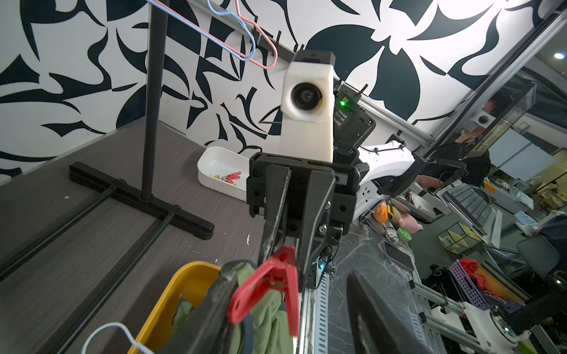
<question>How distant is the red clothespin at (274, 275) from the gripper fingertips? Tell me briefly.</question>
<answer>The distance from the fingertips to the red clothespin at (274, 275) is 0.008 meters.</answer>
